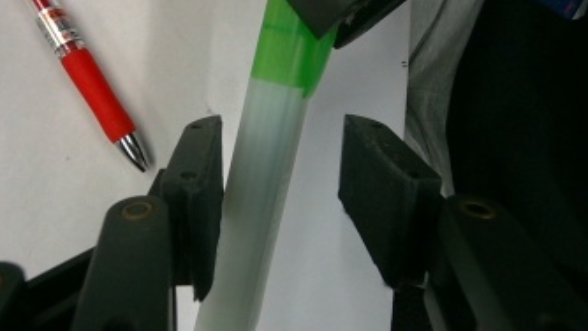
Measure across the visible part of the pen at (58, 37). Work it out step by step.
Real size ≈ 1.2 cm
Endpoints: (49, 43), (74, 28)
Apparent size = sqrt((74 - 49)^2 + (43 - 28)^2) = 29 px
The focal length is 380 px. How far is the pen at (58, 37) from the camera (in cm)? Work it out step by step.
Distance from the camera = focal length * real size / apparent size = 380 * 1.2 / 29 = 15.7 cm
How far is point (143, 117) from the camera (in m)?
0.161
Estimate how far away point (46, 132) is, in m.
0.158
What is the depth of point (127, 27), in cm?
16.1
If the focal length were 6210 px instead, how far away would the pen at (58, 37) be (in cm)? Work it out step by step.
Distance from the camera = focal length * real size / apparent size = 6210 * 1.2 / 29 = 257.0 cm
